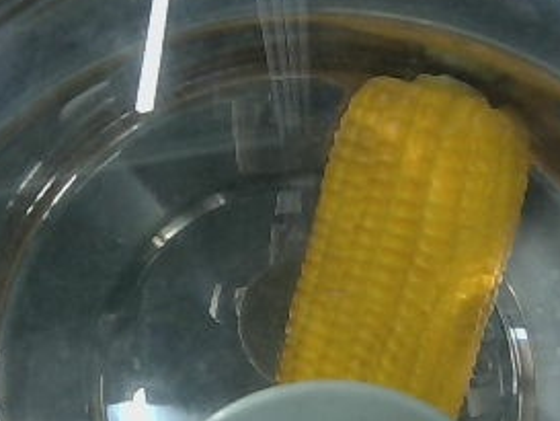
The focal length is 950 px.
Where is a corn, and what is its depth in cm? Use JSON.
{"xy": [413, 226], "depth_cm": 22.9}
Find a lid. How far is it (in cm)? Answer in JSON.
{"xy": [35, 263], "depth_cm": 26.0}
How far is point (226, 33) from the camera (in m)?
0.22
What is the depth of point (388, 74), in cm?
23.3
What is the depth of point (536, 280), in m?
0.28
